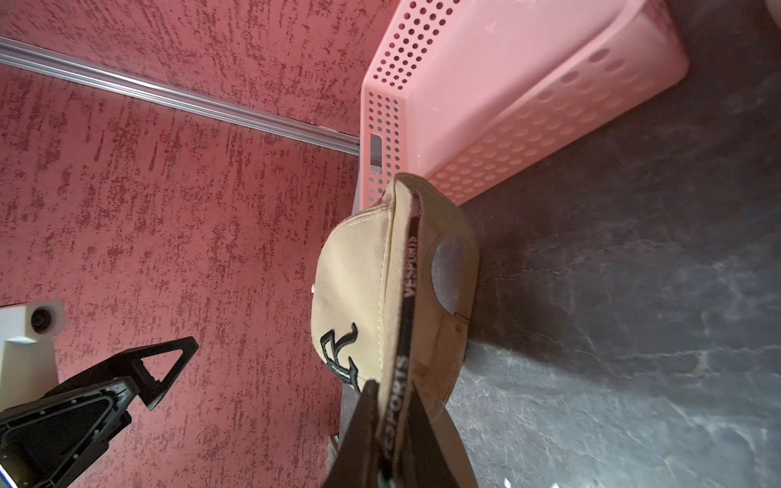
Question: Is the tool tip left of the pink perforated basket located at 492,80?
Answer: yes

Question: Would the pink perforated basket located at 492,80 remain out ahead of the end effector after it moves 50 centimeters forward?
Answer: no

